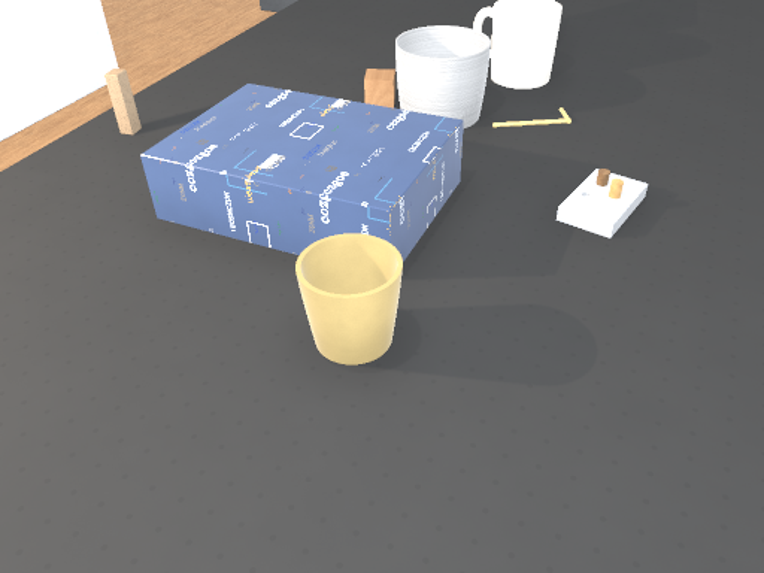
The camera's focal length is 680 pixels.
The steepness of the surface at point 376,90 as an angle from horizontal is 90°.
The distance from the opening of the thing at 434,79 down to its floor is 7 cm.
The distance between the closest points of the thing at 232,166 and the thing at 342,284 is 3 cm.
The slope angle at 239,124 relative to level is 0°.
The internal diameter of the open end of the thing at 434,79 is 9 cm.
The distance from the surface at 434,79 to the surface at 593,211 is 20 cm.
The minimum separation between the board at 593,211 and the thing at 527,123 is 11 cm.
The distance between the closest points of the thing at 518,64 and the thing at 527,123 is 6 cm.
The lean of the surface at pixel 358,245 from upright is 6°.
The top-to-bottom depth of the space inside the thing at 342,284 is 5 cm.
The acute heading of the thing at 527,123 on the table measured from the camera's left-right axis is 5°.
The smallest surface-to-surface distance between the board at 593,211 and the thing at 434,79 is 14 cm.
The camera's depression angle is 39°.
